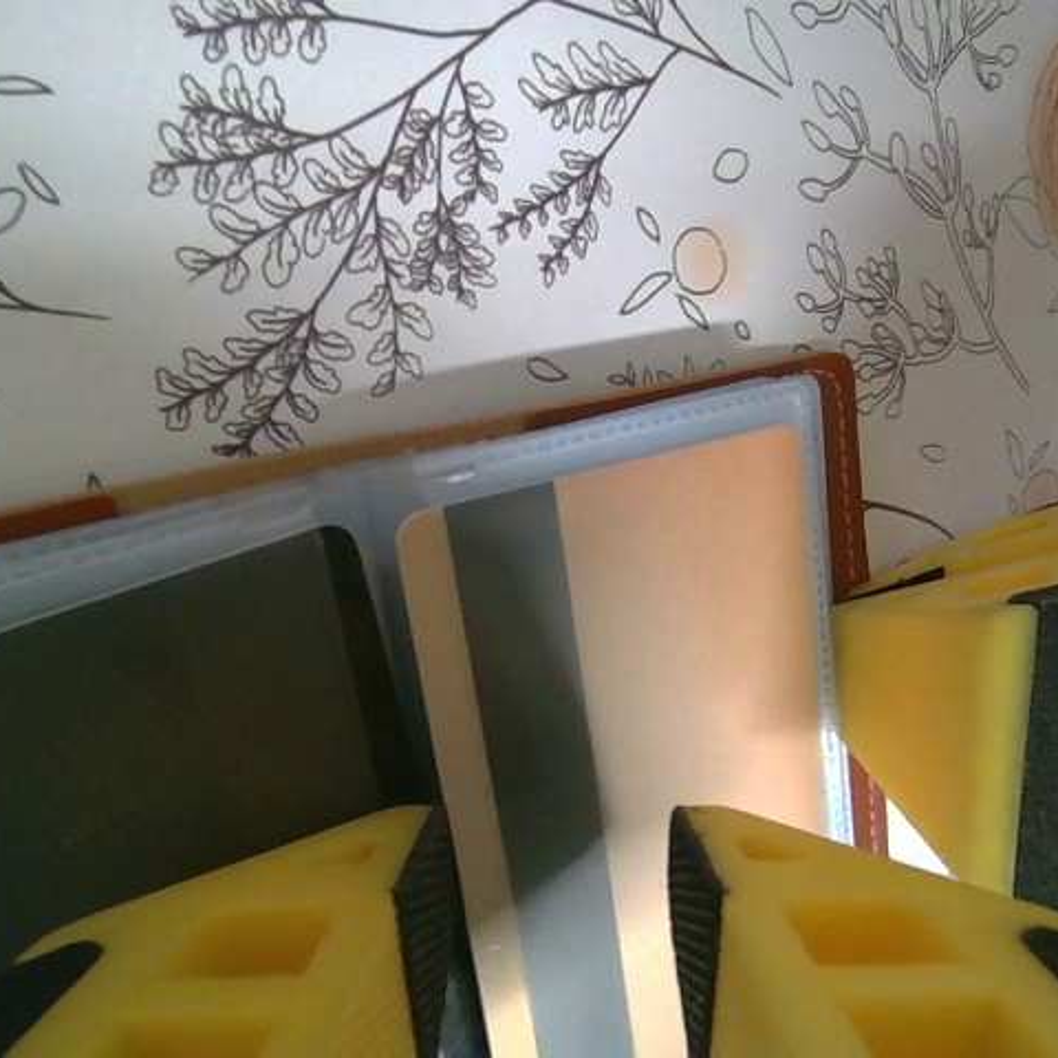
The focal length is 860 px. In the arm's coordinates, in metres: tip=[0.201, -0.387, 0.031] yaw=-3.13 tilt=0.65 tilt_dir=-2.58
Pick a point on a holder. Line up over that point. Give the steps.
Holder: at (120, 706)
Going straight down, the gripper lands at: (541, 831)
Error right in the picture ~ -0.041 m
Error up in the picture ~ 0.021 m
Picture right, in the arm's axes = (cos(yaw), sin(yaw)) = (cos(-3.13), sin(-3.13)) = (-1.000, -0.012)
Picture up, in the arm's axes = (-sin(yaw), cos(yaw)) = (0.012, -1.000)
Move = error right * picture right + error up * picture up = -0.041 * (-1.000, -0.012) + 0.021 * (0.012, -1.000) = (0.041, -0.021) m
Target = tip + move = (0.201, -0.387) + (0.041, -0.021) = (0.242, -0.408) m
Length of the move = sqrt(0.041**2 + (-0.021)**2) = 0.046 m
Lined up before the move (within 0.02 m)? 0.046 >= 0.02, so no
